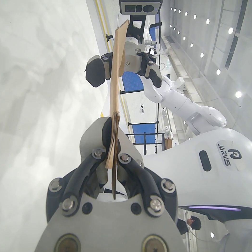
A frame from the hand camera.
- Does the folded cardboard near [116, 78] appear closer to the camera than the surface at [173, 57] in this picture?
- yes
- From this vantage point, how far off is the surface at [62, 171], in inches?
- approximately 11.2 inches
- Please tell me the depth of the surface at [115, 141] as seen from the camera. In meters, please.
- approximately 0.103 meters
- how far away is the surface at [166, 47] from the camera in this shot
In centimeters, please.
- approximately 616.8 centimeters
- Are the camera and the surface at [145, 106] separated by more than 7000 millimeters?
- no
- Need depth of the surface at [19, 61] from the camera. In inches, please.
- approximately 7.0 inches
